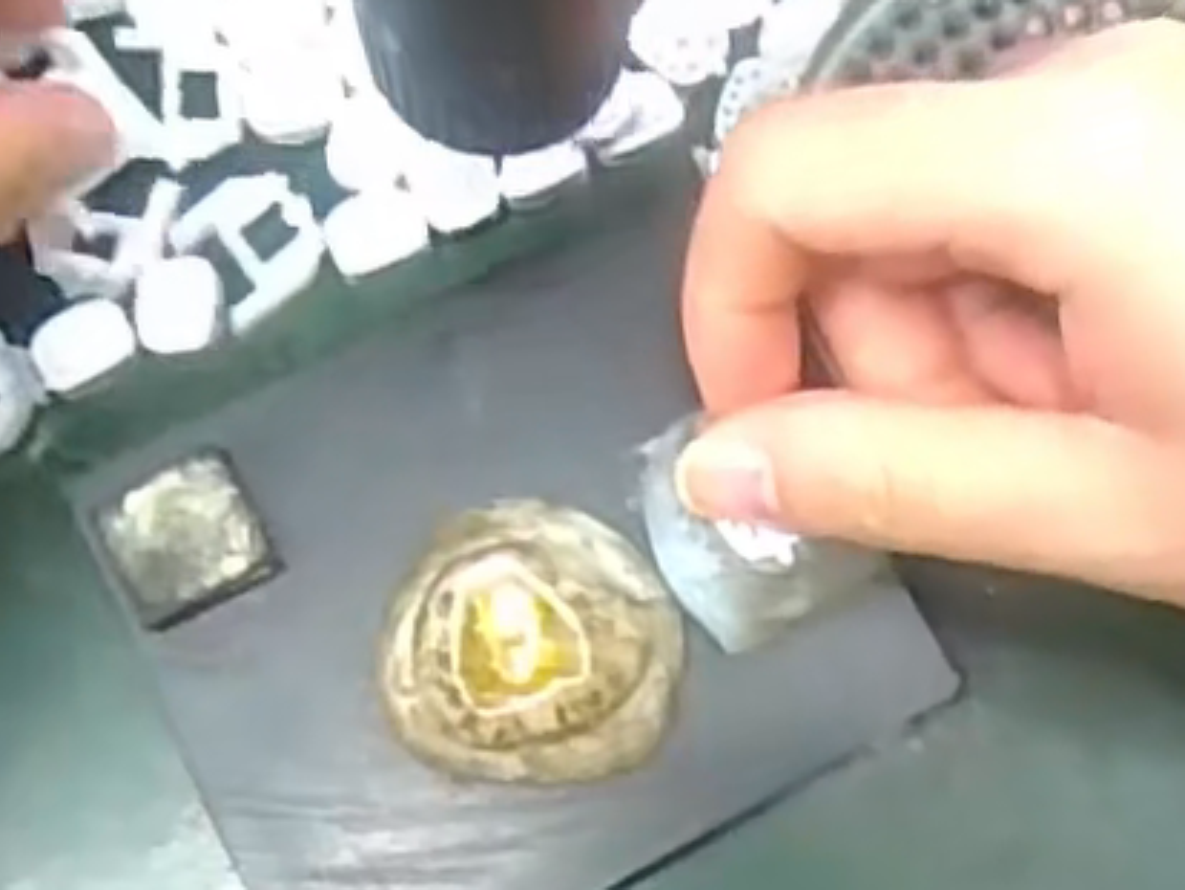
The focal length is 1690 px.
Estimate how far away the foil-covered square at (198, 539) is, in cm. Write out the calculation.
Opposite edges: (111, 572), (253, 502)
Physical span ≈ 2.3 cm
Span in pixels = √((253 - 111)² + (572 - 502)²) = 158 px
Distance from the camera = focal length · physical span / span in pixels = 1690 · 2.3 / 158 = 24.6 cm
